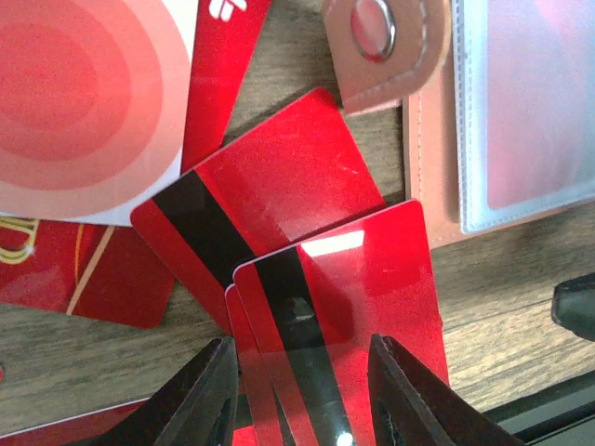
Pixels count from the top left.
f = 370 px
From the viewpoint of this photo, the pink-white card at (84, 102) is 7.1 centimeters away.
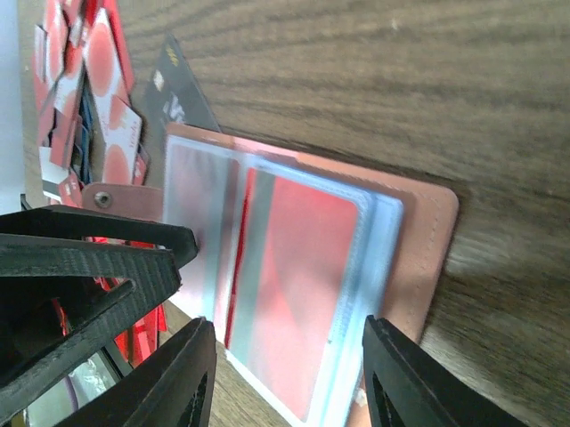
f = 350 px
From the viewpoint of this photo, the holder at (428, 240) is 9.9 centimeters away.
